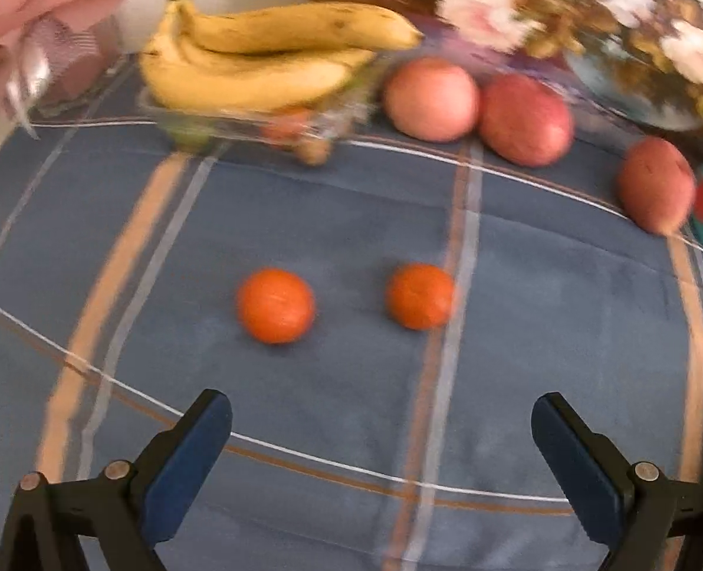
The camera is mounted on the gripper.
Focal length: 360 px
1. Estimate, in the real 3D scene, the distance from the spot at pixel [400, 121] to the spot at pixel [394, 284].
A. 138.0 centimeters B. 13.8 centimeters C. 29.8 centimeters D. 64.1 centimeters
B. 13.8 centimeters
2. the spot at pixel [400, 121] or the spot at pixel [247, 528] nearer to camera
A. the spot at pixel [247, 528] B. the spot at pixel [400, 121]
A. the spot at pixel [247, 528]
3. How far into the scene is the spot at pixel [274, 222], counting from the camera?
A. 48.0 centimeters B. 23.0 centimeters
B. 23.0 centimeters
